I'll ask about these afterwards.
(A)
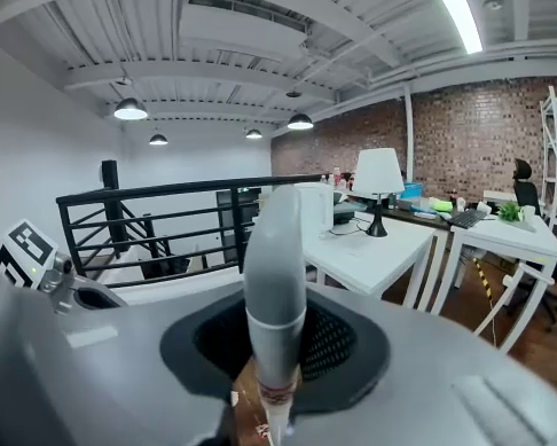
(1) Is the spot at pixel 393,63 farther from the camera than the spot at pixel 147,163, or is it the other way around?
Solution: The spot at pixel 147,163
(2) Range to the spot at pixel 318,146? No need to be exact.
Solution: 443 cm
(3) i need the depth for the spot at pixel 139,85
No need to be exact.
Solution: 228 cm
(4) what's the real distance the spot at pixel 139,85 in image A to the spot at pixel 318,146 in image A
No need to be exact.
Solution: 460 cm
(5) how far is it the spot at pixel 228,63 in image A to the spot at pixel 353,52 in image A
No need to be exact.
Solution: 214 cm
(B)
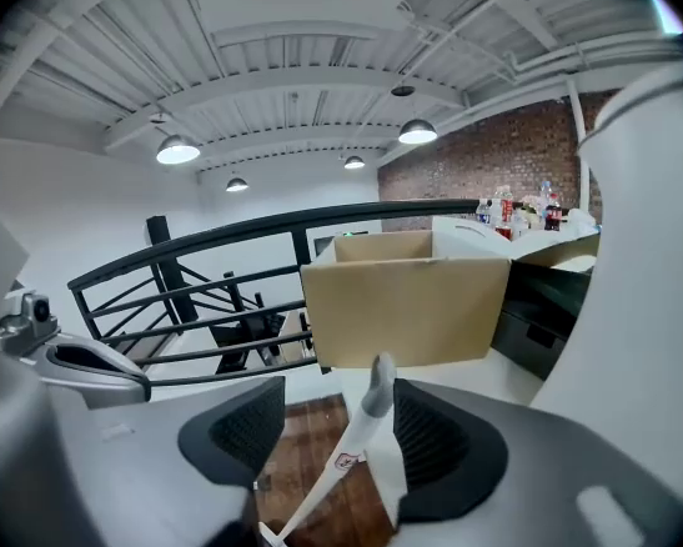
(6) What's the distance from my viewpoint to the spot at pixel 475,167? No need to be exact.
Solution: 259 cm
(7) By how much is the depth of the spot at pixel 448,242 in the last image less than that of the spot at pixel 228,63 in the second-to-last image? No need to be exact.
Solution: 187 cm
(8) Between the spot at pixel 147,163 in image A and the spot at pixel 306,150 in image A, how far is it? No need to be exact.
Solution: 530 cm
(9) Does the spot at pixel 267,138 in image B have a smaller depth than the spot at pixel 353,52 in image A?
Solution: No
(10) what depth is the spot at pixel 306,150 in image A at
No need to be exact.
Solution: 491 cm
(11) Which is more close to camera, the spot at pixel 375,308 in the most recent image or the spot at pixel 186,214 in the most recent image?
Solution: The spot at pixel 375,308 in the most recent image
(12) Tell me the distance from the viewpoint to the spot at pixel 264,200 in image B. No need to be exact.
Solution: 521 cm
